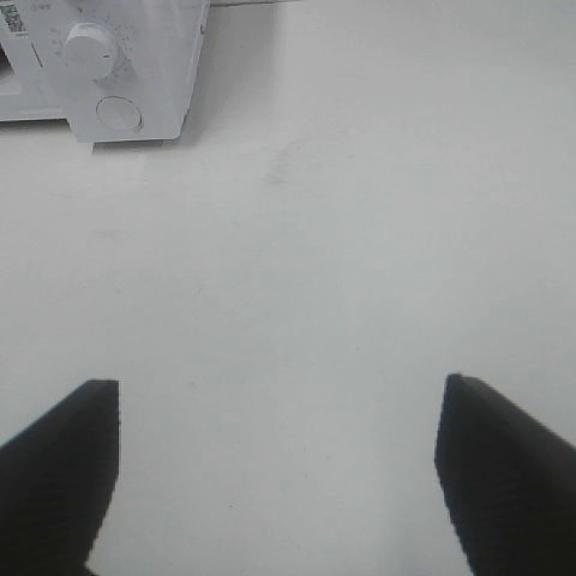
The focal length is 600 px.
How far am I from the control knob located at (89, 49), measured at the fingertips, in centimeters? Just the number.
37.8
